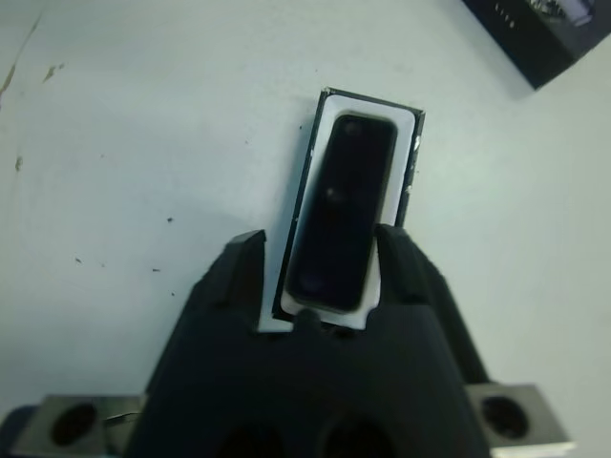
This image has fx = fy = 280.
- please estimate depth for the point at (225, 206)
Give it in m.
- 0.140 metres
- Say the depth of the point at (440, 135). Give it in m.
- 0.149 metres
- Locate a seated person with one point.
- There isn't a seated person in this view.
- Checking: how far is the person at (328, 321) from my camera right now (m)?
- I'd need a view that shows the person, and this one doesn't.
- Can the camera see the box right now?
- yes
